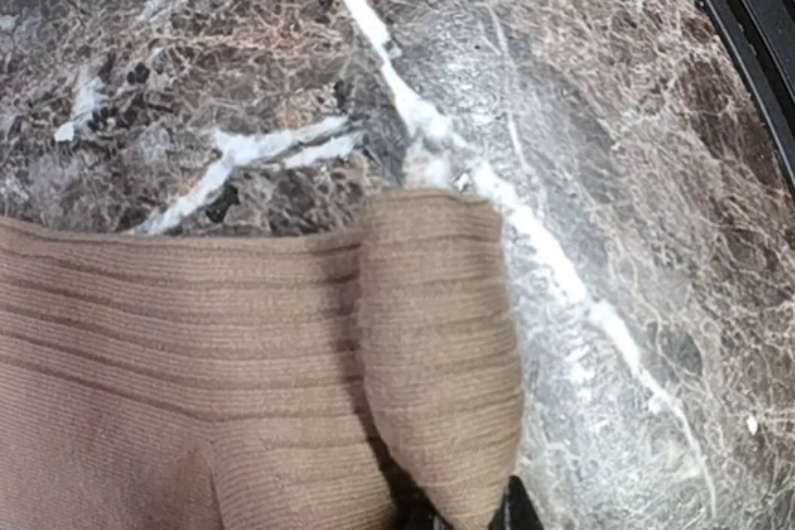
How much space is there between your fingertips and the tan sock @ (186,437)? Give it in mm.
59 mm, roughly.
